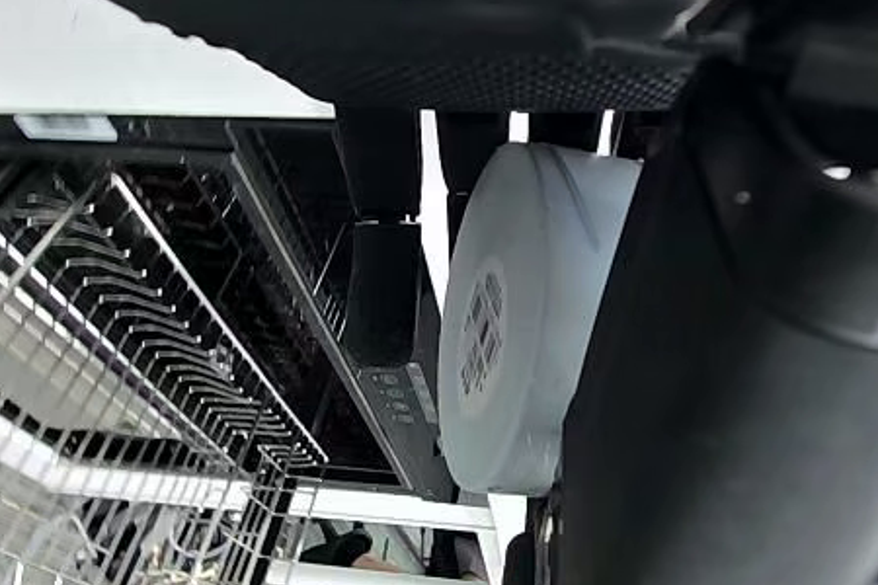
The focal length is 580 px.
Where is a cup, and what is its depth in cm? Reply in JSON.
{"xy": [518, 312], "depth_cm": 8.9}
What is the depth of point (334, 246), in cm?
40.9
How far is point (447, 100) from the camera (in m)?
0.089
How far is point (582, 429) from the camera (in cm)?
6.7
